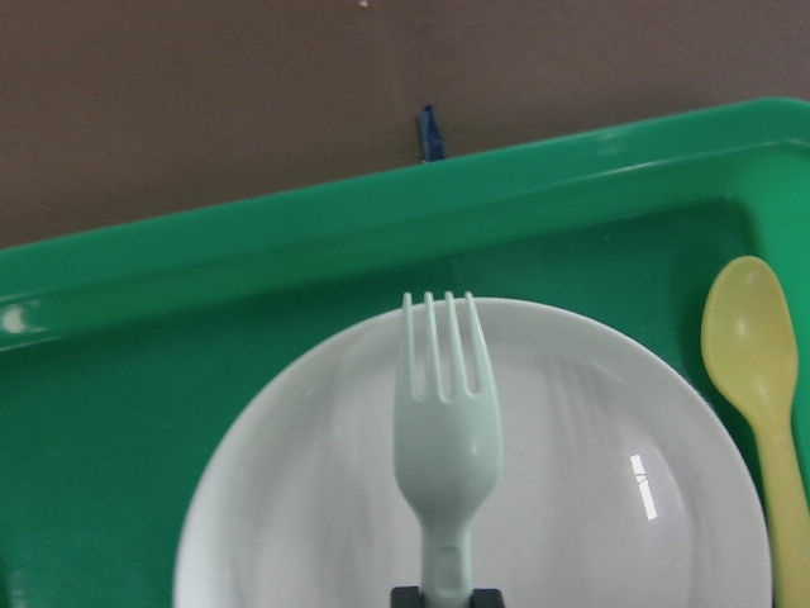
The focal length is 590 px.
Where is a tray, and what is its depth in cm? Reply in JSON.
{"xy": [144, 329], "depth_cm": 18.7}
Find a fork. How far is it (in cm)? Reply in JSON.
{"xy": [448, 442], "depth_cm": 14.0}
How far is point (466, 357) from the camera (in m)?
0.16
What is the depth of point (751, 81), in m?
0.21
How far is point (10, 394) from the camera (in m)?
0.18
